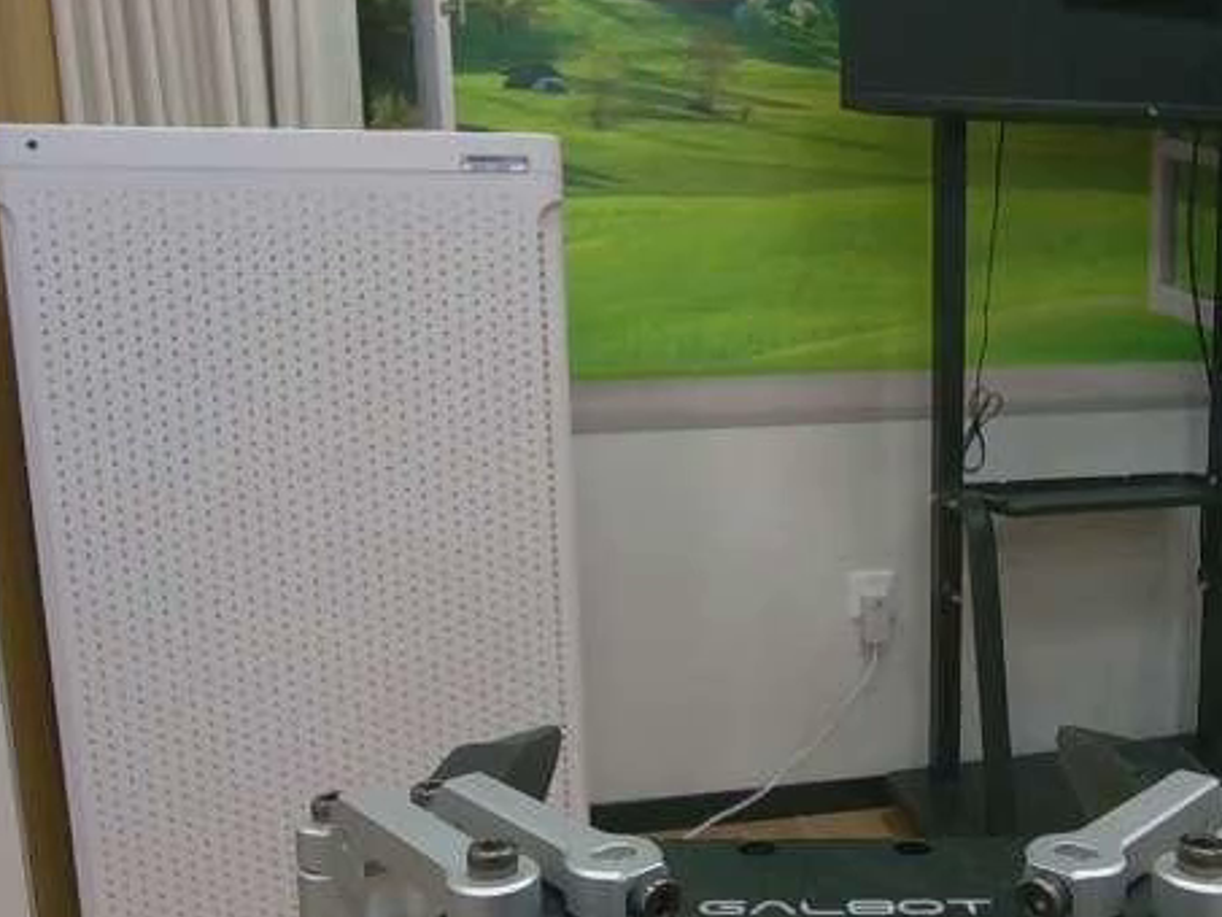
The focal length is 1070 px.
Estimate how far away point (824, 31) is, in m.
1.678
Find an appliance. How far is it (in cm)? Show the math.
Position in the image: (298, 573)
Edge pixels: (44, 592), (572, 529)
Span in the image = √((572 − 44)² + (592 − 529)²) = 532 px
Actual span ≈ 54.3 cm
Distance from the camera = focal length × actual span ÷ span in the image = 1070 × 54.3 ÷ 532 = 109.2 cm
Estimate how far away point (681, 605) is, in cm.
176.9
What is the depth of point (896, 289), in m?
1.764
